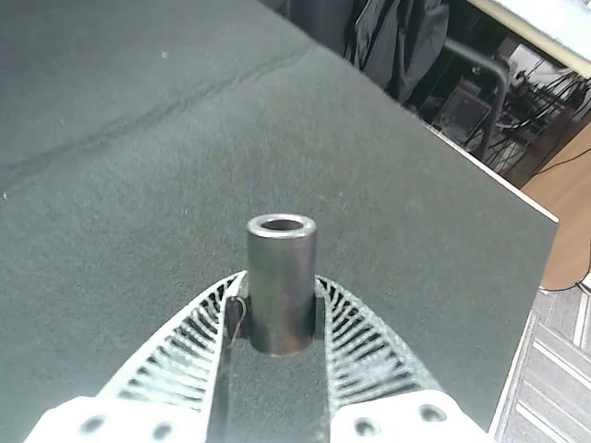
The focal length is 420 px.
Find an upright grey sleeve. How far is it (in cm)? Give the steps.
Pixel: (281, 249)
Opposite edges: (282, 213), (282, 354)
Span in pixels = 354 - 213 = 141 px
Actual span ≈ 4.2 cm
Distance from the camera = focal length · actual span / span in pixels = 420 · 4.2 / 141 = 12.5 cm
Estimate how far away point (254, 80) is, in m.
0.40
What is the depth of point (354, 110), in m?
0.42
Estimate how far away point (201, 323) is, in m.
0.11
